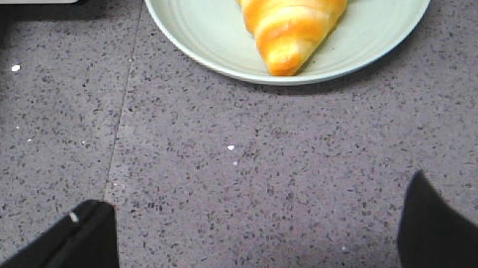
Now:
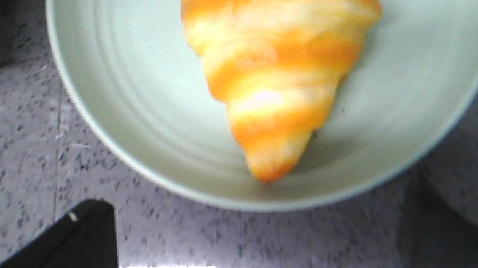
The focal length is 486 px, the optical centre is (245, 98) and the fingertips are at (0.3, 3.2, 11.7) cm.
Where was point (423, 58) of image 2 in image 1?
[386, 17]
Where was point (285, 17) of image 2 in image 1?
out of view
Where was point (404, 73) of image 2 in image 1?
[374, 26]
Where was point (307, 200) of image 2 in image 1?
[308, 77]
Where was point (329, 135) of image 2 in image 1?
[323, 62]
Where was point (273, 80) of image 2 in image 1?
[289, 1]
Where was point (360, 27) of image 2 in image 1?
out of view
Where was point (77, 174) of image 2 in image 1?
[142, 83]
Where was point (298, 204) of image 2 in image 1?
[302, 78]
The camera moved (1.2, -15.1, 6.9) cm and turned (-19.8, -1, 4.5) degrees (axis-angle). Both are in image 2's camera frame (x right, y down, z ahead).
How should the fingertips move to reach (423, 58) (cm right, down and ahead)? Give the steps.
In image 1: (386, 17)
Lens distortion: small
Without the rotation = (386, 17) rotated by (19.8, 1, -4.5) degrees = (400, -189)
Disparity in y = -189 − 58 = -247 px
Pixels from centre = -189 − 98 = -287 px
Depth = (focal length × move down − pixels from centre × move ahead) ÷ disparity = (486 × (-15.1) − (-287) × 6.9) ÷ (-247) = (-7338.6 − (-1980.3)) ÷ (-247) = -5358.3 ÷ (-247) = 21.7 cm
Right of the camera = (x − centre x) × depth ÷ focal length = (423 − 245) × 21.7 ÷ 486 = 7.9 cm
Down from the camera = (y − centre y) × depth ÷ focal length = (58 − 98) × 21.7 ÷ 486 = -1.8 cm
Offset = (right, down, depth) − fingertips = (7.9, -1.8, 21.7) − (0.3, 3.2, 11.7) = (7.6, -5.0, 10.0) cm
If I closed now, would that point be between the fingertips? no
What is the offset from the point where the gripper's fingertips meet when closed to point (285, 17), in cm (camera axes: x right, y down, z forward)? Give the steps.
In image 1: out of view, so can't triangulate
Estimated depth ≈ 18.3 cm
Right of the camera = (x − centre x) × depth ÷ focal length = (285 − 245) × 18.3 ÷ 486 = 1.5 cm
Down from the camera = (y − centre y) × depth ÷ focal length = (17 − 98) × 18.3 ÷ 486 = -3.0 cm
Offset = (right, down, depth) − fingertips = (1.5, -3.0, 18.3) − (0.3, 3.2, 11.7) = (1.2, -6.2, 6.6) cm
If I closed now, would that point be between the fingertips? no
